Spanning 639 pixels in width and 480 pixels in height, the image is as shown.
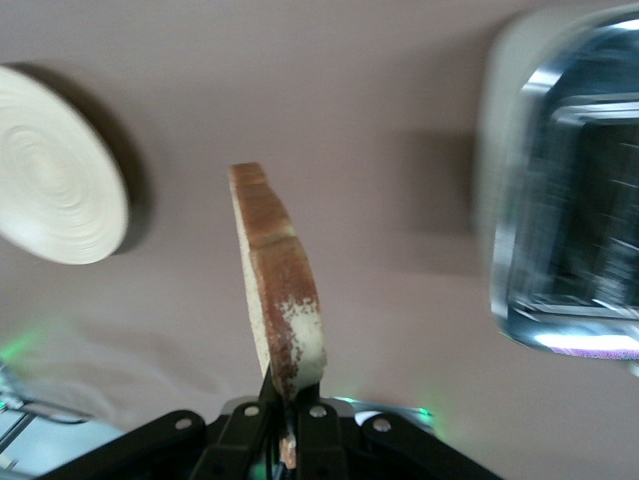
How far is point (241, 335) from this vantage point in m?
0.68

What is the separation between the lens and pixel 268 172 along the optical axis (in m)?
0.50

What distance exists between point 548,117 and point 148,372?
33.52 inches

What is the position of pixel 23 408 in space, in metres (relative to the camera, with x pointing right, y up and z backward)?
(-0.823, -0.459, -1.056)

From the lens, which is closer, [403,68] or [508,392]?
[403,68]

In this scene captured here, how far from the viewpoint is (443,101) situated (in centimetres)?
40.2

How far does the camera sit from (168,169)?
53.1cm

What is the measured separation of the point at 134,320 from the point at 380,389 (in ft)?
1.56

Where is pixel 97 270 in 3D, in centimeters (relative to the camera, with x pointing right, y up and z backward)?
(-39.9, -5.1, -68.1)

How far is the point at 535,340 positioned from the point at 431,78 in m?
0.27

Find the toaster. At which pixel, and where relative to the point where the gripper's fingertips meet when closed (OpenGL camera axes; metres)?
[563, 200], offset (0.172, 0.087, -0.091)

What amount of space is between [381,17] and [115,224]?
1.444ft

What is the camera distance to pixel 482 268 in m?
0.50

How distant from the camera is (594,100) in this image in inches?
8.56

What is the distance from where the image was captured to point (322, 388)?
0.70 m

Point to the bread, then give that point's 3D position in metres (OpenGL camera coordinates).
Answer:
(277, 289), at (-0.014, -0.015, -0.120)

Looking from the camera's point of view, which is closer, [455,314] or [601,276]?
[601,276]

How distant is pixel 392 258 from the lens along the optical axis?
52.0 centimetres

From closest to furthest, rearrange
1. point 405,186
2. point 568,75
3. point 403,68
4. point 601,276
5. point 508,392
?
point 568,75 < point 601,276 < point 403,68 < point 405,186 < point 508,392
